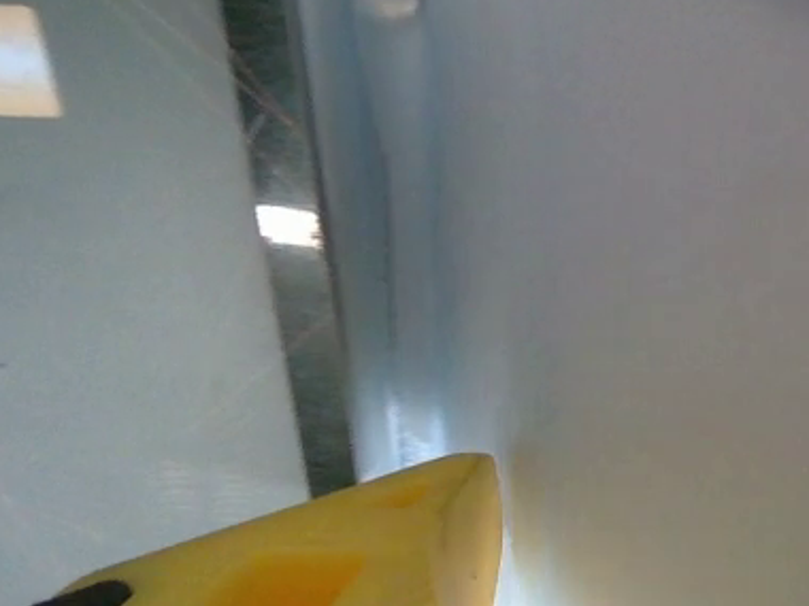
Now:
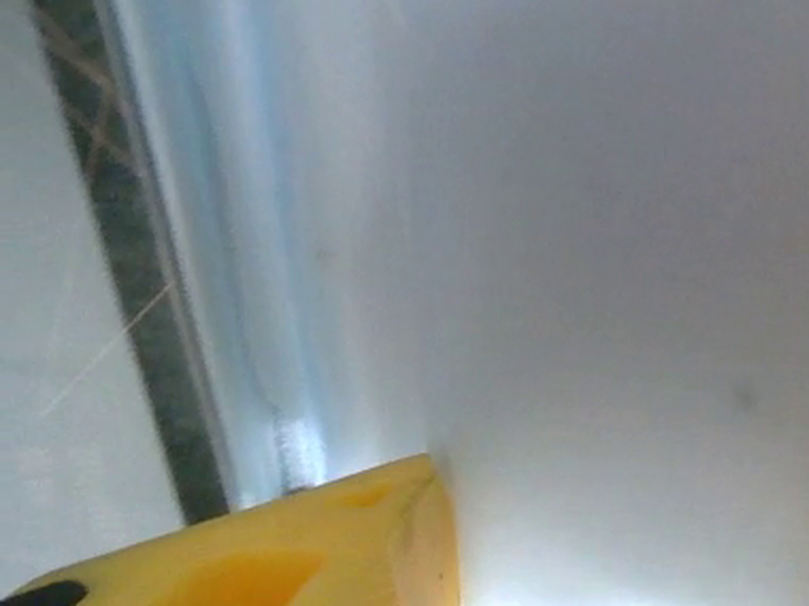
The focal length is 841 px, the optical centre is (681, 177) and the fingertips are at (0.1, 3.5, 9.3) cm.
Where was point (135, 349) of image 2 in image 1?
[289, 375]
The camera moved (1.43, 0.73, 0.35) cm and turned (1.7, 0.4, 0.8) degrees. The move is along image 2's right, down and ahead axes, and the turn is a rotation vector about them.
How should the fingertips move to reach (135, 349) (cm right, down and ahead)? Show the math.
Match in image 1: (289, 375)
Lens distortion: small
With the camera's turn undone = (289, 375) rotated by (-1.7, -0.4, -0.8) degrees = (282, 408)
Shift in x = 282 - 135 = 147 px
Pixels from centre = 282 - 681 = -399 px
Depth = (focal length × move right - pixels from centre × move ahead) / shift = (841 × 1.43 - (-399) × 0.35) / 147 = (1202.63 - (-139.65)) / 147 = 1342.28 / 147 = 9.1 cm
Right of the camera = (x - centre x) × depth / focal length = (135 - 681) × 9.1 / 841 = -5.9 cm
Down from the camera = (y - centre y) × depth / focal length = (349 - 177) × 9.1 / 841 = 1.9 cm
From the fingertips = (right, down, depth) - fingertips = (-5.9, 1.9, 9.1) - (0.1, 3.5, 9.3) = (-6.0, -1.6, -0.2) cm
Between the fingers? no
